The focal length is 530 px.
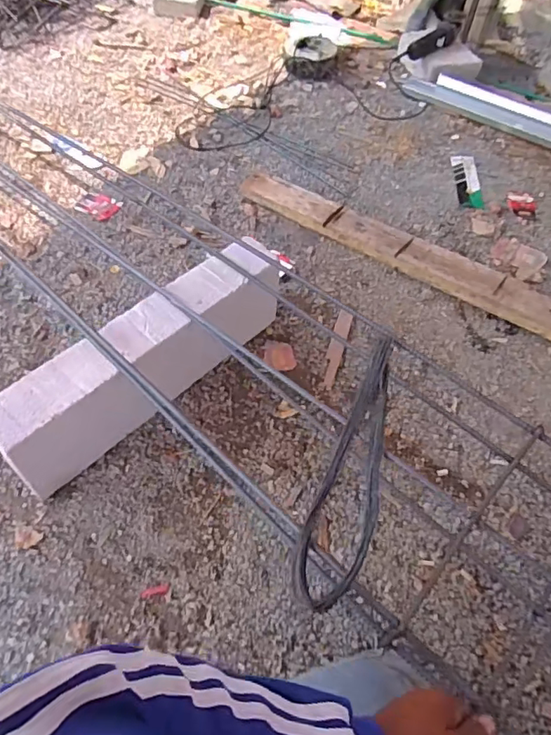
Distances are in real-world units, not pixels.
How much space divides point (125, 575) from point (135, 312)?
440mm

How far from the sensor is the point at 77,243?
4.449ft

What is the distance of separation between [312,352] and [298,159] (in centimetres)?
72.3

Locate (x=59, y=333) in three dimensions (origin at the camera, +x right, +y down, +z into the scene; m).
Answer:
(-0.477, -0.078, 1.180)

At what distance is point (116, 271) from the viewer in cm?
129.1

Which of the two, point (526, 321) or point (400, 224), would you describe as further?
point (400, 224)

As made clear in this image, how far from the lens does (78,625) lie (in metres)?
0.836

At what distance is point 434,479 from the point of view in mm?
1015

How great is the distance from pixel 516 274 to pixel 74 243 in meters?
1.126

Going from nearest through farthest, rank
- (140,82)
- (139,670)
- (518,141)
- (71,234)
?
(139,670) < (71,234) < (518,141) < (140,82)

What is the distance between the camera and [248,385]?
3.682ft

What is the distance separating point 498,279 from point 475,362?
0.208 metres

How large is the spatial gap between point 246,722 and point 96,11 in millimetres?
2620

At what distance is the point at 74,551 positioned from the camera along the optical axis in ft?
2.972

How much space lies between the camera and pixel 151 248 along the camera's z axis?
1.346 meters

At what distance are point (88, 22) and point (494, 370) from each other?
7.024 ft

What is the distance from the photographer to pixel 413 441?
105.3 centimetres

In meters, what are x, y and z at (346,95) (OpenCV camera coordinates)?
(0.250, -0.956, 1.804)

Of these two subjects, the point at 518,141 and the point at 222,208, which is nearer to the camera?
the point at 222,208

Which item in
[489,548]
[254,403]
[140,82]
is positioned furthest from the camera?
[140,82]

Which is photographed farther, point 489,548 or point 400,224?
point 400,224

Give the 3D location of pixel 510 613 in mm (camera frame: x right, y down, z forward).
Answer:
(380, 394, 875)

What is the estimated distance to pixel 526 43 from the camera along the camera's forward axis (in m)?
2.146
